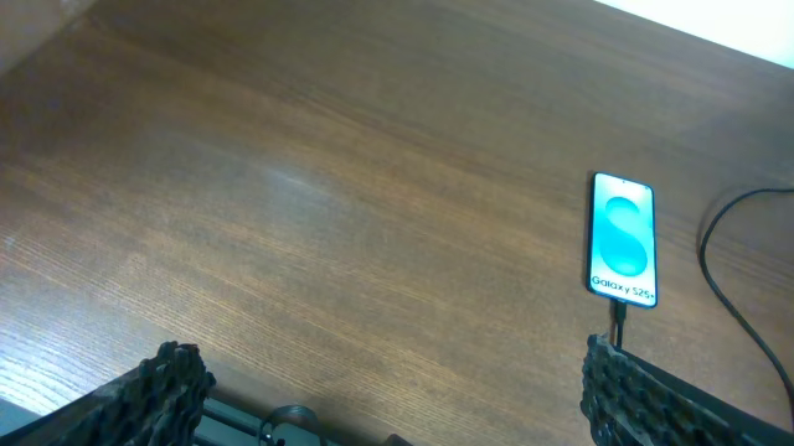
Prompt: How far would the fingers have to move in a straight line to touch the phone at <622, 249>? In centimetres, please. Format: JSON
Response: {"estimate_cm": 43.4}

